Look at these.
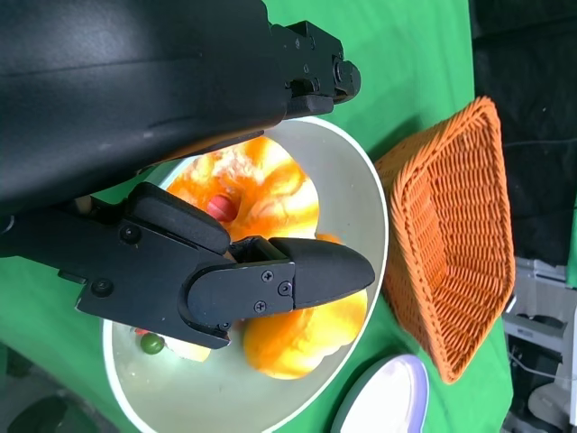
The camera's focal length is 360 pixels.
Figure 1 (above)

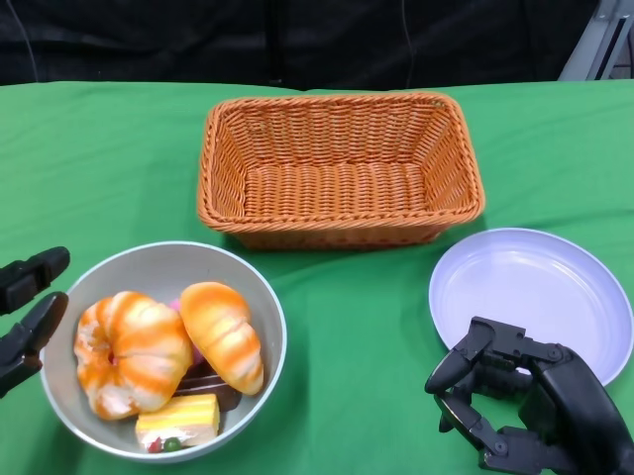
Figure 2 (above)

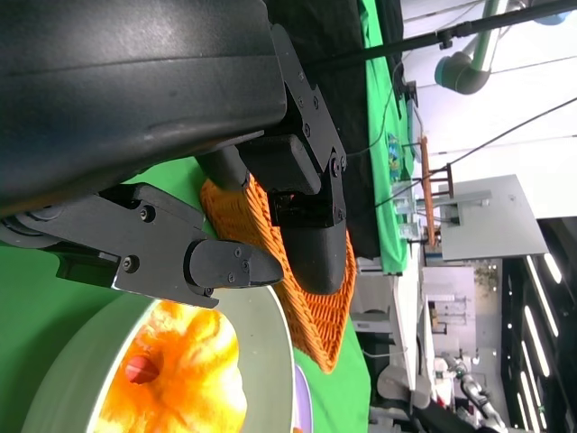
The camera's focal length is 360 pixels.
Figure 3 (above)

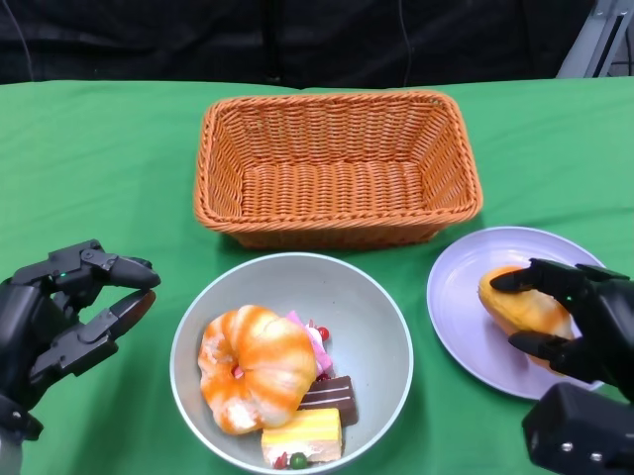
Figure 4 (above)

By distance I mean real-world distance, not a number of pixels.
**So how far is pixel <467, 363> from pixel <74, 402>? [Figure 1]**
Approximately 58.6 centimeters

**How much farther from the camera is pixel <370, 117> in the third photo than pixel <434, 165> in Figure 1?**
46.4 centimeters

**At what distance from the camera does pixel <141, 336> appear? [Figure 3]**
Approximately 19.3 centimeters

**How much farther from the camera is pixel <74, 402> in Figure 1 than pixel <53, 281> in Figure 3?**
33.4 centimeters

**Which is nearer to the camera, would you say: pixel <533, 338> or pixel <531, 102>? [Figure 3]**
Pixel <531, 102>

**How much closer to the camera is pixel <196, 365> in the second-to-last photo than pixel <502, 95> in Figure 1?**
60.5 centimeters

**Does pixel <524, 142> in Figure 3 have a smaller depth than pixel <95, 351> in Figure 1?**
No

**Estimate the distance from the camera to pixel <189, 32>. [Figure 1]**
Approximately 6.7 centimeters

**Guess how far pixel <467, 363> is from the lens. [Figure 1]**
Approximately 42.6 centimeters

